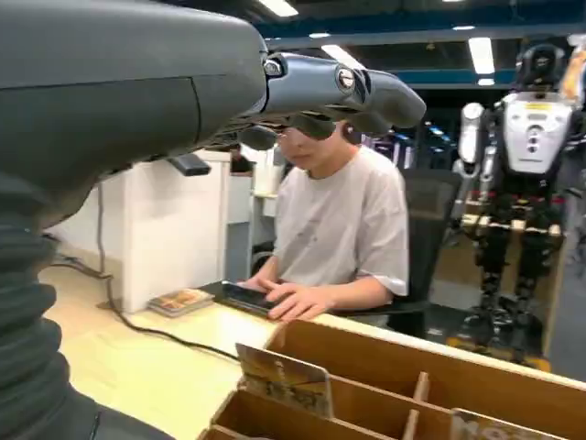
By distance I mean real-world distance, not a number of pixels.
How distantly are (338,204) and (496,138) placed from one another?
1300 millimetres

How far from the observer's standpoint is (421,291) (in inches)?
35.74

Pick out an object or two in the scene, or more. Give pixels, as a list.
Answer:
- box [442,376]
- printed card [286,378]

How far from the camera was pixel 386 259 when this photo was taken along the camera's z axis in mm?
790

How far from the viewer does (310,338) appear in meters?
0.27

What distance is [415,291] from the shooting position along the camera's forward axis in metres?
0.92

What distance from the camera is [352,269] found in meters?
0.84

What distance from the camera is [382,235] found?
0.80m

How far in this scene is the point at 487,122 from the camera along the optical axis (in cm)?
178.2

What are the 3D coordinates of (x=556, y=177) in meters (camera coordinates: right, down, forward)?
(1.193, -0.194, 1.676)

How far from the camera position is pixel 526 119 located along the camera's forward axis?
1.64m

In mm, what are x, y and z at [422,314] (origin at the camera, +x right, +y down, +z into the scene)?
(293, 214, 864)
